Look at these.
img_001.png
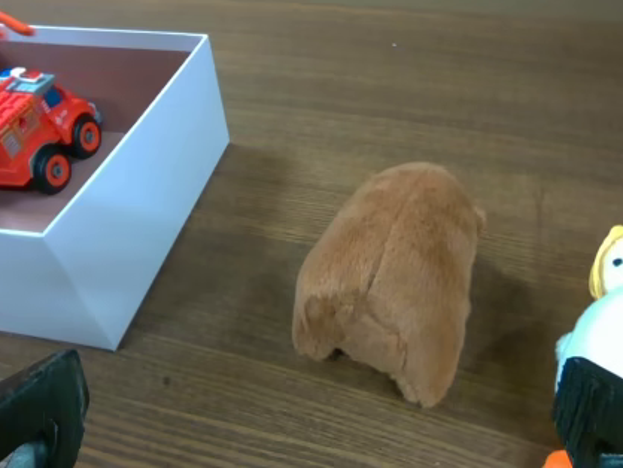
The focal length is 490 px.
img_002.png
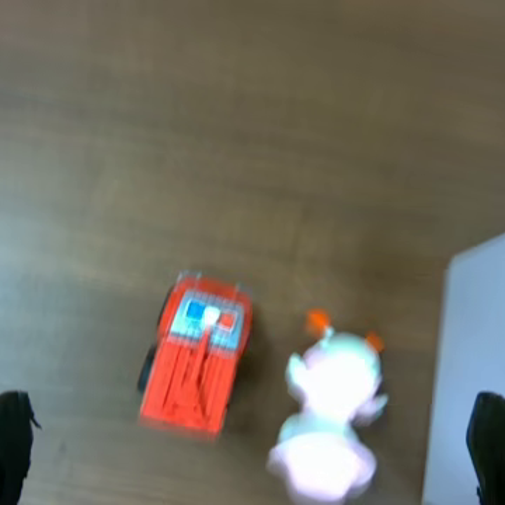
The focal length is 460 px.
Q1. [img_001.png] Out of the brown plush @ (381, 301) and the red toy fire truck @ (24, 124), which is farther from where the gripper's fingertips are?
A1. the red toy fire truck

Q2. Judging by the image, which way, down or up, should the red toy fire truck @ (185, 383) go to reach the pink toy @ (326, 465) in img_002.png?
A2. down

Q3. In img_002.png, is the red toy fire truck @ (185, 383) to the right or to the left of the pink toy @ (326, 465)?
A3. left

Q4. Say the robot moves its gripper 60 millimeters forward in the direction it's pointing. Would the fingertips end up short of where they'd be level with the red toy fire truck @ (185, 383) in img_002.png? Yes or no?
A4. yes

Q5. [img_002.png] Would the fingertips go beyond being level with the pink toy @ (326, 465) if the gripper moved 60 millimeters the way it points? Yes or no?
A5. no

